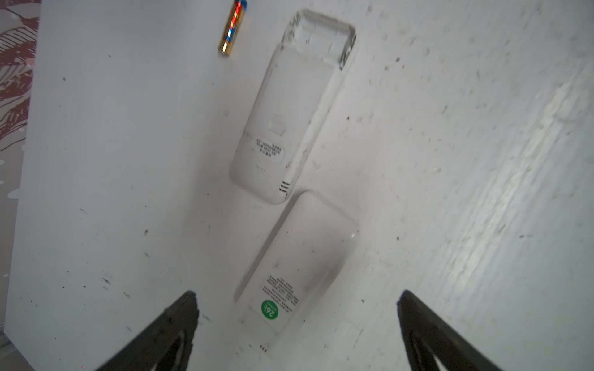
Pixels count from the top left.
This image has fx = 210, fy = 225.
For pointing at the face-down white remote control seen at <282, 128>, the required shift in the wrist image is up.
